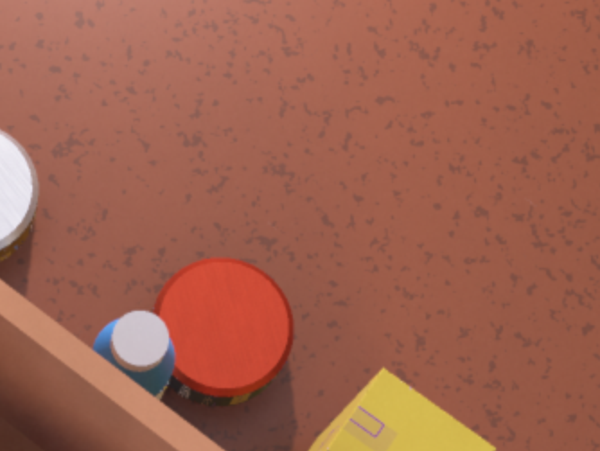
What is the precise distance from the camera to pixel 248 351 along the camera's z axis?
1.081m

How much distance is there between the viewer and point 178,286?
1086 millimetres

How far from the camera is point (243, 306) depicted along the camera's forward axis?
1.089 metres

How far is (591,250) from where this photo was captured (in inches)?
46.35
